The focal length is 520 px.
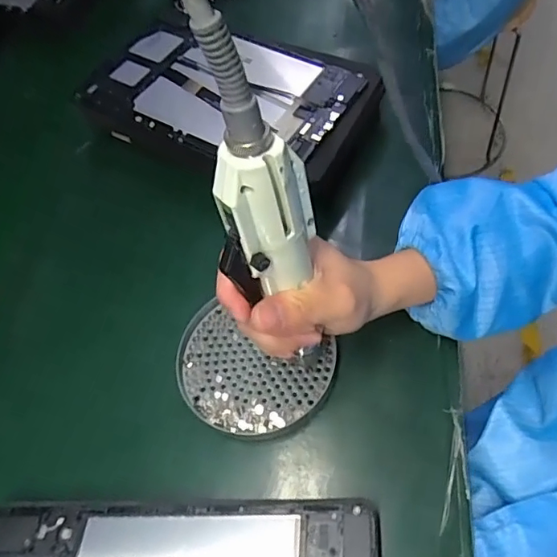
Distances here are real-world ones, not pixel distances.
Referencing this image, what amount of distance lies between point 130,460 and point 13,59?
52.2 centimetres

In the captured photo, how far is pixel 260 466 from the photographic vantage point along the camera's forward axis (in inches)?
14.73

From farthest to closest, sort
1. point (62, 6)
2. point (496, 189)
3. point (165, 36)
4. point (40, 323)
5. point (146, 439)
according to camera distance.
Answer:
point (62, 6), point (165, 36), point (40, 323), point (146, 439), point (496, 189)

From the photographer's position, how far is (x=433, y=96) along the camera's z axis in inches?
20.55

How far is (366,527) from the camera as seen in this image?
0.317 m

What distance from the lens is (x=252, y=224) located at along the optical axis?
0.827 feet

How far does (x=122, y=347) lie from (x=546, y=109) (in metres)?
1.371

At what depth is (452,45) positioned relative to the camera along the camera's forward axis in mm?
975

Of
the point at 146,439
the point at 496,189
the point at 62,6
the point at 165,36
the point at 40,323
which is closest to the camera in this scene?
the point at 496,189

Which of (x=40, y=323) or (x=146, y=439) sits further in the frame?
(x=40, y=323)

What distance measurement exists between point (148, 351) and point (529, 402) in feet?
0.993

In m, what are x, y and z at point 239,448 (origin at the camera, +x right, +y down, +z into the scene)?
(-0.025, 0.119, 0.383)

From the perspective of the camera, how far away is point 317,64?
19.28 inches

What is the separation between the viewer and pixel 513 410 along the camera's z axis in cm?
40.5

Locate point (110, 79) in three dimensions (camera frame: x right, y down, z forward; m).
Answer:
(-0.158, -0.192, 0.518)

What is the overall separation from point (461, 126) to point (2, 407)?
1.312 m

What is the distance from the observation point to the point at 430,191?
0.387 meters

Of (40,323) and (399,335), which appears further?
(40,323)

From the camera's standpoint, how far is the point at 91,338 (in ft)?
1.466

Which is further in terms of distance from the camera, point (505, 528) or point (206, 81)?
point (206, 81)

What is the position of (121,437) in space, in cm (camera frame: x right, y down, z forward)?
(-11.0, 11.4, 40.4)

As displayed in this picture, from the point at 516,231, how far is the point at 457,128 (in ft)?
3.769

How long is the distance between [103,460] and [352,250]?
0.245 metres
